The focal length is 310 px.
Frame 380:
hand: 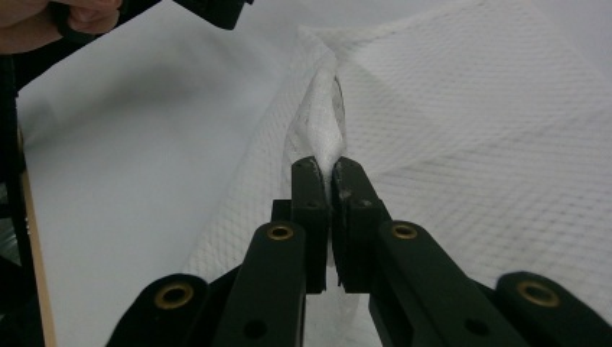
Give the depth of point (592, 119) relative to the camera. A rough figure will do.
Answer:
Roughly 19 cm
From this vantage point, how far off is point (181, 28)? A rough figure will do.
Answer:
Roughly 36 cm
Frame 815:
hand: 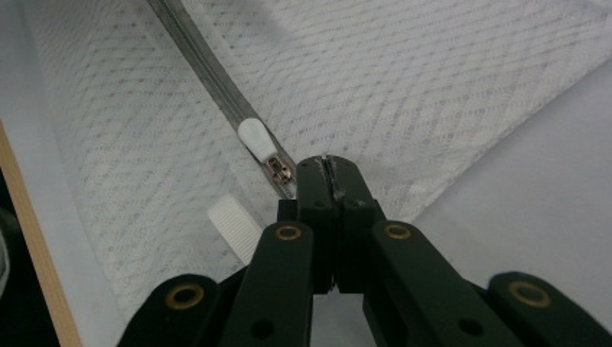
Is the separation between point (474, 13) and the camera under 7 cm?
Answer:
Nope
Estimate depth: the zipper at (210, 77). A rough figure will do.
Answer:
Roughly 14 cm
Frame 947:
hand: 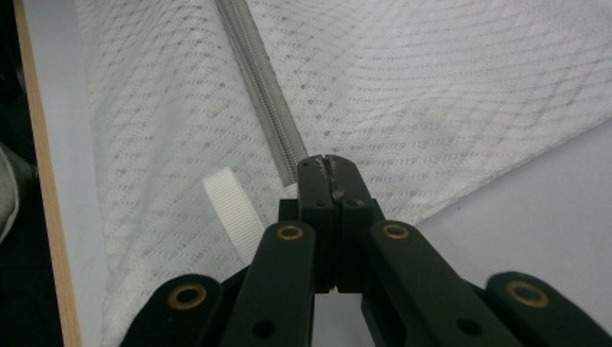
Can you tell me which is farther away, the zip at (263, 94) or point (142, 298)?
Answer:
The zip at (263, 94)
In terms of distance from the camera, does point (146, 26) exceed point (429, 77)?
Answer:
Yep
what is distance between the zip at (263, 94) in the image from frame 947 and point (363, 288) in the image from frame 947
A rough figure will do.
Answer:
Roughly 9 cm
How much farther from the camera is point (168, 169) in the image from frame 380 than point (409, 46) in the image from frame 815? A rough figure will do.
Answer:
12 cm
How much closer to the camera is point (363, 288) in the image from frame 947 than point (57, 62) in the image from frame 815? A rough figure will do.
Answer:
8 cm
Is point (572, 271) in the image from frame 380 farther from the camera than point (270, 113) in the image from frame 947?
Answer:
Yep
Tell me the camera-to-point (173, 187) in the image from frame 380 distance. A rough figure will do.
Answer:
Roughly 24 cm
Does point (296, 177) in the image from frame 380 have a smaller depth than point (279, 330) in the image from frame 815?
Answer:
Nope
